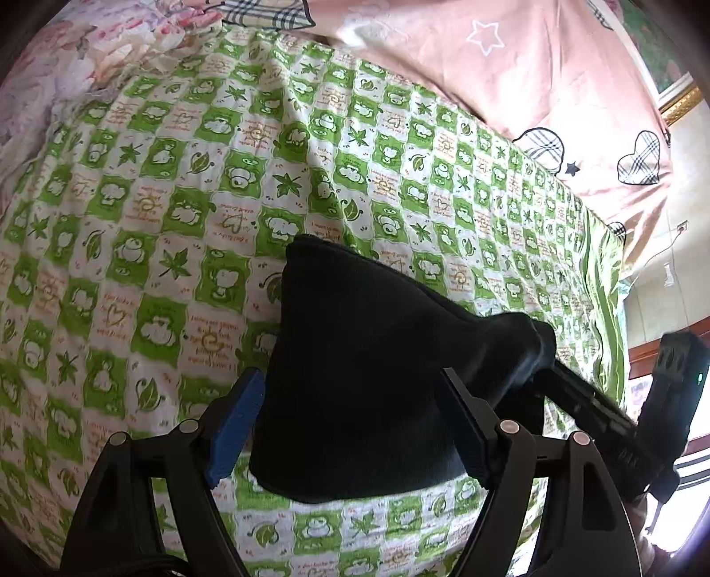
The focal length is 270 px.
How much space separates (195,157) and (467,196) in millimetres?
330

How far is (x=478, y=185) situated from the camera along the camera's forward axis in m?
0.344

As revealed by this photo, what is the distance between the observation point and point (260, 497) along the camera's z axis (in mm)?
148

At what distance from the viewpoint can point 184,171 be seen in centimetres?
18.6

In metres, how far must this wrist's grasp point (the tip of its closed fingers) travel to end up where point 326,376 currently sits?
0.021

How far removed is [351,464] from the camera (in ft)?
0.411

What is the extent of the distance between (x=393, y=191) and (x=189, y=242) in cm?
21.2

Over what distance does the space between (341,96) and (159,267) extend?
0.884 feet

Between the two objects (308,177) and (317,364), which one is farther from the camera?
(308,177)

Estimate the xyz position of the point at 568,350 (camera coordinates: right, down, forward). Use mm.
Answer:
(361, 87, 339)

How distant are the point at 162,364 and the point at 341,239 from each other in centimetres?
17.4

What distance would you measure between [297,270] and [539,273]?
1.300 feet

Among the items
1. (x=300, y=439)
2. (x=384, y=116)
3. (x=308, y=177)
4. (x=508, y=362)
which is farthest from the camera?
(x=384, y=116)

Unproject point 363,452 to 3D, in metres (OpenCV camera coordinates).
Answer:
(0.007, 0.081, 0.127)

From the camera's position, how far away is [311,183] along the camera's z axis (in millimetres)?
231

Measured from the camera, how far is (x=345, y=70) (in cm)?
26.2

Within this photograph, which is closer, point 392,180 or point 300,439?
point 300,439

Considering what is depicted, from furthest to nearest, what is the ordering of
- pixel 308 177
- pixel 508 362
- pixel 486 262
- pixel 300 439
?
pixel 486 262
pixel 308 177
pixel 508 362
pixel 300 439

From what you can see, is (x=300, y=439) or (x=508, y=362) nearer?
(x=300, y=439)

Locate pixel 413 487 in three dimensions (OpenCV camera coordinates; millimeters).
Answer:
(37, 110, 128)

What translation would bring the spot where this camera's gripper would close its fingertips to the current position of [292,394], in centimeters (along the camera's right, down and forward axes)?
(-3.1, 1.9, 1.2)

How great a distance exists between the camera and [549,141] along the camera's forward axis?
353mm

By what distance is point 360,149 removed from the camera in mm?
266

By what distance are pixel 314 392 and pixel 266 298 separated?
0.285 feet

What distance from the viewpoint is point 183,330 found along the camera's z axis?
6.47 inches

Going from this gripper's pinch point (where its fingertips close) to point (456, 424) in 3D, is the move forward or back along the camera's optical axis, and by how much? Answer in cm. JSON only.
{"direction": "back", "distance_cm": 4.2}

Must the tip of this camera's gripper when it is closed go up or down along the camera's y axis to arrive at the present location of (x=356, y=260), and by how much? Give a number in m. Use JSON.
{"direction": "up", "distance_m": 0.058}
